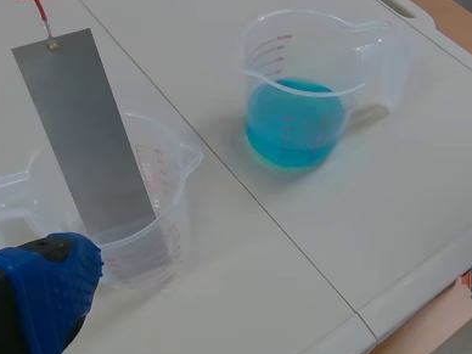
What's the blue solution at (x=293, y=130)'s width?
It measures about 2.7 inches.
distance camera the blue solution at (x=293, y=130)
Somewhere near 13.4 inches.
